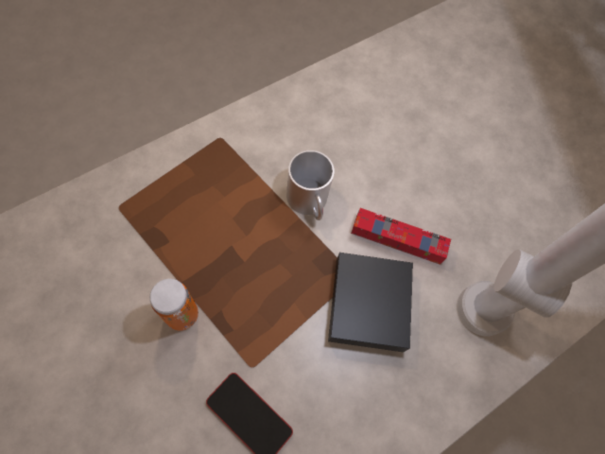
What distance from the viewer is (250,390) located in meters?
0.843

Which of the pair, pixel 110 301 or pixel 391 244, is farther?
pixel 391 244

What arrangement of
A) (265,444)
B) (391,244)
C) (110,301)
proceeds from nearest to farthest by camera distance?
(265,444) → (110,301) → (391,244)

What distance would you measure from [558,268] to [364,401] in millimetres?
407

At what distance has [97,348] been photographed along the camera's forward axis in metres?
0.860

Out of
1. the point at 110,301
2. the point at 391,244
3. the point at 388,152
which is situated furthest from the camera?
the point at 388,152

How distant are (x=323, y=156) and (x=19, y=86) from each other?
1.628m

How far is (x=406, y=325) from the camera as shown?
0.866 metres

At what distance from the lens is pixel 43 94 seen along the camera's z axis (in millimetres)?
1927

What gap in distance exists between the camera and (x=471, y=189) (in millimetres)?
1045

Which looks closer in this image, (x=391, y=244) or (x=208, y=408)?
(x=208, y=408)

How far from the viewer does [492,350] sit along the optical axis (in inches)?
35.75

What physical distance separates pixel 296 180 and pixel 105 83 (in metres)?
1.345

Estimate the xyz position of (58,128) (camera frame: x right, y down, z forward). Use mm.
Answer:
(-967, -391, 1870)

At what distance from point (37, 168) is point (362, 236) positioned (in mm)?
1416

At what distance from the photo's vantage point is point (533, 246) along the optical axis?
1001 mm

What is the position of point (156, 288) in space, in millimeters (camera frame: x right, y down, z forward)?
(-237, 101, 768)

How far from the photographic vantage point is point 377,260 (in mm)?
912

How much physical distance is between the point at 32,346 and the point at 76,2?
184.9 cm

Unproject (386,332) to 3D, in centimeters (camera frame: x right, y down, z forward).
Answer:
(15.2, 19.2, 85.9)

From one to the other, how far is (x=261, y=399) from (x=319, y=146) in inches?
21.59

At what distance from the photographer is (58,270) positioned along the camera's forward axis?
912 mm
